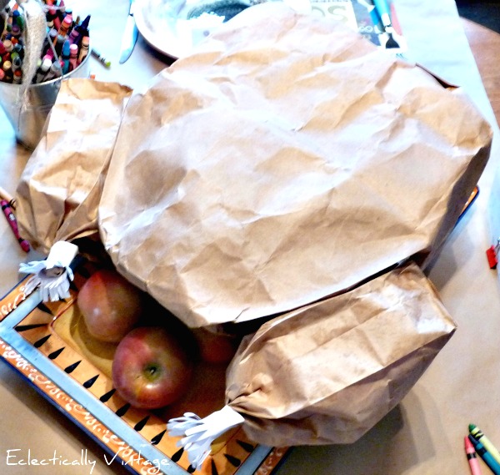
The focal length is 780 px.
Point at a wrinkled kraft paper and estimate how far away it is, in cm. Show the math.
Location: (282, 169)
Edges: (99, 223), (476, 113)
Size in pixels = sqrt((476 - 99)^2 + (223 - 113)^2) = 393 px
Physical size ≈ 35.4 cm
Distance = focal length * physical size / size in pixels = 780 * 35.4 / 393 = 70.3 cm
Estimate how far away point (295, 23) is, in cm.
80.1
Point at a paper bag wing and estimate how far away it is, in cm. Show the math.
Location: (337, 361)
Edges: (244, 416), (441, 304)
Size in pixels = sqrt((441 - 244)^2 + (416 - 304)^2) = 227 px
Physical size ≈ 18.5 cm
Distance = focal length * physical size / size in pixels = 780 * 18.5 / 227 = 63.6 cm
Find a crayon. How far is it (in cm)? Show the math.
Location: (472, 457)
Edges: (466, 436), (477, 474)
Size in pixels = sqrt((477 - 466)^2 + (474 - 436)^2) = 40 px
Physical size ≈ 3.8 cm
Distance = focal length * physical size / size in pixels = 780 * 3.8 / 40 = 74.1 cm
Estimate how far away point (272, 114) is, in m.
0.728
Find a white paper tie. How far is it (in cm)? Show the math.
Location: (202, 432)
Edges: (177, 444), (240, 414)
Size in pixels = sqrt((240 - 177)^2 + (444 - 414)^2) = 70 px
Physical size ≈ 5.6 cm
Distance = focal length * physical size / size in pixels = 780 * 5.6 / 70 = 62.4 cm
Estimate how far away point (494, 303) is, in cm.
83.8
